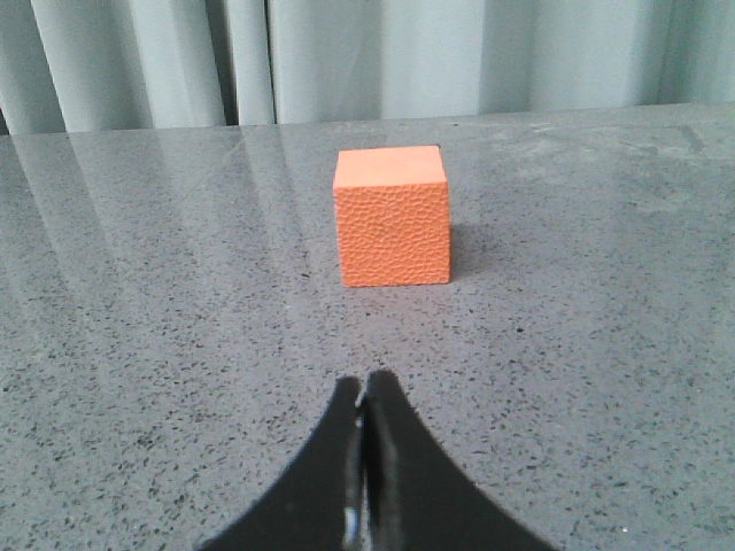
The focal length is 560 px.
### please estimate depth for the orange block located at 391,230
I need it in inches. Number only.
11.6

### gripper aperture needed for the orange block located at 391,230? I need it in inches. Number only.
2.3

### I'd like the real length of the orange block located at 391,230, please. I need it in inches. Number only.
3.3

